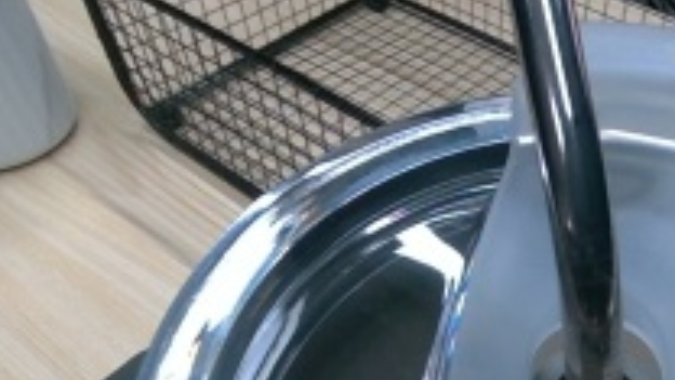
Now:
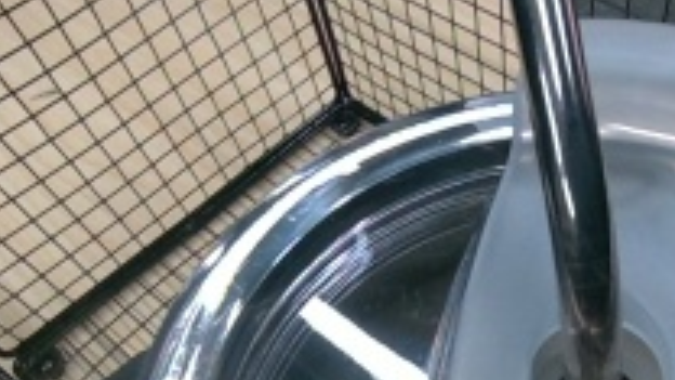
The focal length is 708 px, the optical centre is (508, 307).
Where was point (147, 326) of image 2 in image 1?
[239, 101]
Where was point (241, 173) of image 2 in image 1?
[302, 22]
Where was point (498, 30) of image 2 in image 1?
out of view
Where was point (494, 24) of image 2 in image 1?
out of view
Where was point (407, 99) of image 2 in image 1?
out of view
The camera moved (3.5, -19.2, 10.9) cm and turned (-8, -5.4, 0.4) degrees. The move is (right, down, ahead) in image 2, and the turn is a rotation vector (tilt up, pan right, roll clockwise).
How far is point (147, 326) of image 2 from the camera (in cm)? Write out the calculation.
Same point in image 1: (239, 101)
Lens distortion: small
Without the rotation = (239, 101) rotated by (8, 5.4, -0.4) degrees = (300, -1)
Disparity in y = -1 - 326 = -327 px
Pixels from centre = -1 - 307 = -308 px
Depth = (focal length · move down - pixels from centre · move ahead) / disparity = (708 · (-19.2) - (-308) · 10.9) / (-327) = (-13593.6 - (-3357.2)) / (-327) = -10236.4 / (-327) = 31.3 cm
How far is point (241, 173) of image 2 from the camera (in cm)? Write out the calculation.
Same point in image 1: (302, 22)
Lens distortion: small
Without the rotation = (302, 22) rotated by (8, 5.4, -0.4) degrees = (359, -91)
Disparity in y = -91 - 173 = -264 px
Pixels from centre = -91 - 307 = -398 px
Depth = (focal length · move down - pixels from centre · move ahead) / disparity = (708 · (-19.2) - (-398) · 10.9) / (-264) = (-13593.6 - (-4338.2)) / (-264) = -9255.4 / (-264) = 35.1 cm
